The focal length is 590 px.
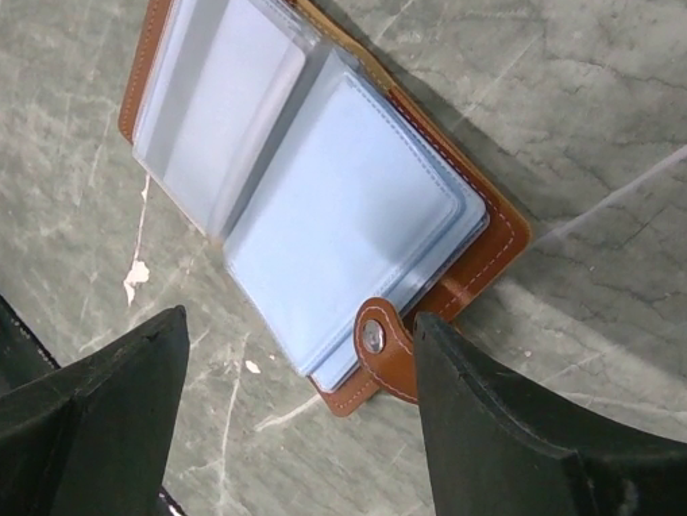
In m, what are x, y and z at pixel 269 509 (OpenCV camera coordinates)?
(-0.036, 0.120, 0.279)

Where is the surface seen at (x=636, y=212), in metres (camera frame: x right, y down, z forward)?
(0.071, -0.011, 0.144)

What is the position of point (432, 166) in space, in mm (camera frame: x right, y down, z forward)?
(24, -25, 159)

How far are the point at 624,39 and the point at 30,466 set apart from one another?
14.2cm

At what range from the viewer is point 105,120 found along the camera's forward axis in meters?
0.267

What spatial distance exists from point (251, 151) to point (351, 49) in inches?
1.99

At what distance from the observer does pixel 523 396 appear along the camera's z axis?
0.298 feet

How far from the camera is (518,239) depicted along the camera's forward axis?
15.3 centimetres

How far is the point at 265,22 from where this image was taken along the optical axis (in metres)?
0.181

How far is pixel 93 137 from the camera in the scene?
27.7 cm

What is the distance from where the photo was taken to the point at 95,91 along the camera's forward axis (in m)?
0.266

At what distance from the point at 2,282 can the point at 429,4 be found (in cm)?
37.0

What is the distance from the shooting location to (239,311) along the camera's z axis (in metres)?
0.248

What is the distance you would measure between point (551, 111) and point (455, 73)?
0.028 meters

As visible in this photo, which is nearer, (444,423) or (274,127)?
(444,423)

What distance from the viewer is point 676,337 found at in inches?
5.78

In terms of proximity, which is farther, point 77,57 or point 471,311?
point 77,57

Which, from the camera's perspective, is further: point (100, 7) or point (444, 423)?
point (100, 7)

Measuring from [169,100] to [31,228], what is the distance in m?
0.185

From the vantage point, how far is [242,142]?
20.2 cm

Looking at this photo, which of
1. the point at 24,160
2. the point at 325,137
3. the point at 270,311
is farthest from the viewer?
the point at 24,160

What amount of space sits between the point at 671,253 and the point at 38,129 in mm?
302

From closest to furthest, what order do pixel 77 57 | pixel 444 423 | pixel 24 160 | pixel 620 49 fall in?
1. pixel 444 423
2. pixel 620 49
3. pixel 77 57
4. pixel 24 160
